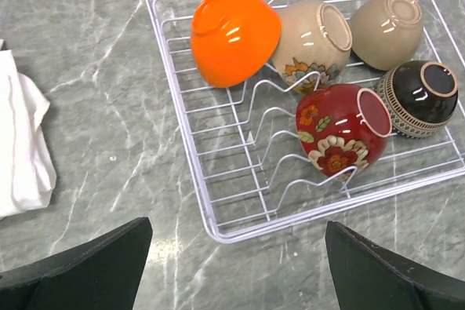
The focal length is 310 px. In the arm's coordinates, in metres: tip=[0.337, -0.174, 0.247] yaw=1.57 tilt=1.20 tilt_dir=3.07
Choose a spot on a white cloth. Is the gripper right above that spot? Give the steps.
White cloth: pixel (27, 168)
Going straight down, the gripper lands at: (211, 262)
Offset right in the image ≈ -0.205 m
Offset up in the image ≈ 0.091 m
Image right, in the arm's axes = (cos(yaw), sin(yaw)) = (cos(1.57), sin(1.57)) = (0.001, 1.000)
Image up, in the arm's axes = (-sin(yaw), cos(yaw)) = (-1.000, 0.001)
Move = offset right × image right + offset up × image up = -0.205 × (0.001, 1.000) + 0.091 × (-1.000, 0.001) = (-0.091, -0.205) m
Target = tip + move = (0.337, -0.174) + (-0.091, -0.205) = (0.246, -0.379) m
Length of the move = √((-0.091)² + (-0.205)²) = 0.224 m
Lined up (within 0.02 m)? 0.224 ≥ 0.02, so no
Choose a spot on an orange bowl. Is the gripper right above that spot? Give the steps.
Orange bowl: pixel (236, 33)
Going straight down, the gripper lands at: (211, 262)
Offset right in the image ≈ 0.009 m
Offset up in the image ≈ 0.229 m
Image right, in the arm's axes = (cos(yaw), sin(yaw)) = (cos(1.57), sin(1.57)) = (0.001, 1.000)
Image up, in the arm's axes = (-sin(yaw), cos(yaw)) = (-1.000, 0.001)
Move = offset right × image right + offset up × image up = 0.009 × (0.001, 1.000) + 0.229 × (-1.000, 0.001) = (-0.229, 0.009) m
Target = tip + move = (0.337, -0.174) + (-0.229, 0.009) = (0.108, -0.165) m
Length of the move = √((-0.229)² + 0.009²) = 0.229 m
Lined up (within 0.02 m)? 0.229 ≥ 0.02, so no
